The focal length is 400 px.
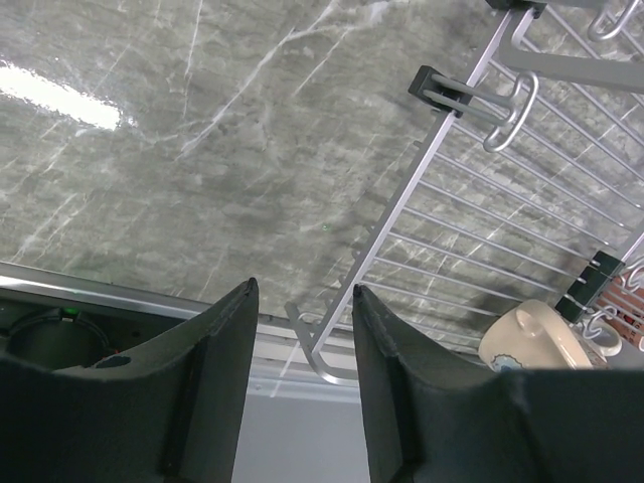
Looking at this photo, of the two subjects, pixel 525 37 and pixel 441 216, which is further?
pixel 441 216

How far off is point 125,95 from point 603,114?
0.433 meters

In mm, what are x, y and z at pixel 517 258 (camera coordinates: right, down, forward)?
(229, 16, 454)

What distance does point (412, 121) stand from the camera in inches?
12.70

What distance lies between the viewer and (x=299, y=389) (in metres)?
0.434

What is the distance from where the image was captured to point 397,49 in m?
0.290

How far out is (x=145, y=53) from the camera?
0.239 metres

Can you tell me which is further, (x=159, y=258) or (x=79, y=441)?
(x=159, y=258)

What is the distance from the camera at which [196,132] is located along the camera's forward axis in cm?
27.1

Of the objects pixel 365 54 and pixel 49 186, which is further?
pixel 365 54

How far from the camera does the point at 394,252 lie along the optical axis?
1.266ft

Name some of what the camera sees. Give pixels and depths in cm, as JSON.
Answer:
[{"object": "rack", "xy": [483, 211], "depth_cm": 39.7}]

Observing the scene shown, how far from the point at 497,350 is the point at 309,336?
21.4cm

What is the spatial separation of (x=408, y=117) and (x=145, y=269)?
0.796 ft

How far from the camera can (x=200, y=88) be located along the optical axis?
259 millimetres

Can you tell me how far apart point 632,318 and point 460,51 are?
1.286ft

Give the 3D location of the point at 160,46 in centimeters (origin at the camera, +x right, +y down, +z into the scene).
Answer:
(-9.9, -12.1, 24.0)

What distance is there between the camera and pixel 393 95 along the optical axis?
0.306 m
